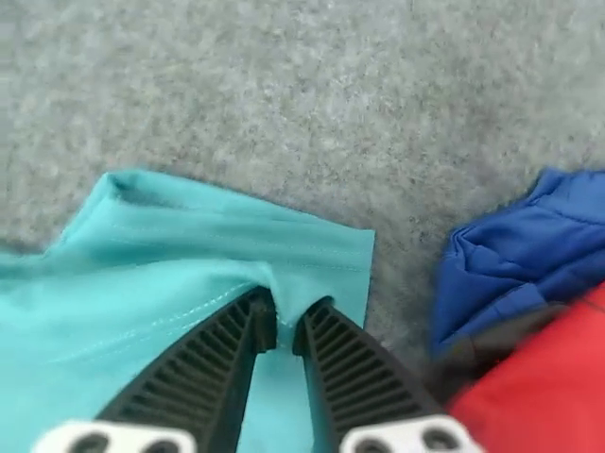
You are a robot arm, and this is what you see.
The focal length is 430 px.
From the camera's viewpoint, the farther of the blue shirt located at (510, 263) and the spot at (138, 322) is the blue shirt located at (510, 263).
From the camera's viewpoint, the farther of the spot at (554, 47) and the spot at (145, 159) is the spot at (554, 47).
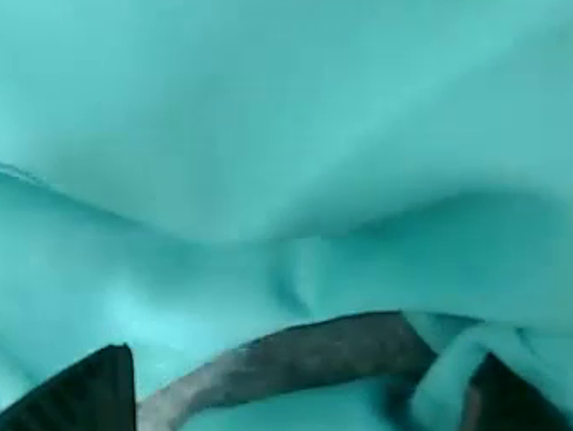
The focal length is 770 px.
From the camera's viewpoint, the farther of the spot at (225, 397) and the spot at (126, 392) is the spot at (225, 397).
